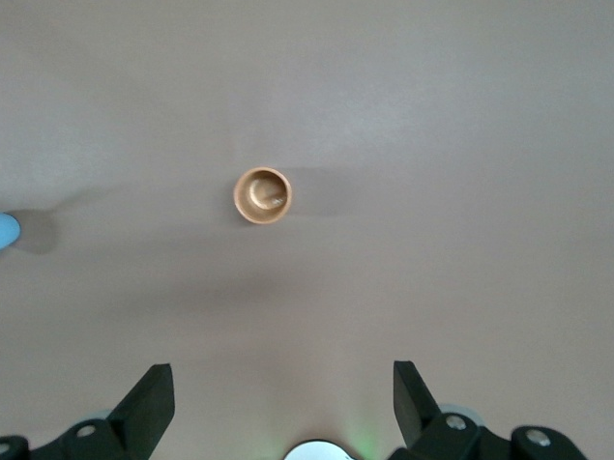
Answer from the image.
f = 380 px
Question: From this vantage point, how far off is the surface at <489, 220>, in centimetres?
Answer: 66.4

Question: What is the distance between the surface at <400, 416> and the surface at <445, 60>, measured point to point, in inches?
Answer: 24.6

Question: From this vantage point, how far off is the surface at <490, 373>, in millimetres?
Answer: 718

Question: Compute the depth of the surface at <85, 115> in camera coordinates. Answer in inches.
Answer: 24.8

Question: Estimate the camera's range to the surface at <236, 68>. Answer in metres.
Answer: 0.616

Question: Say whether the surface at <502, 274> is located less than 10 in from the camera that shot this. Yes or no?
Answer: no

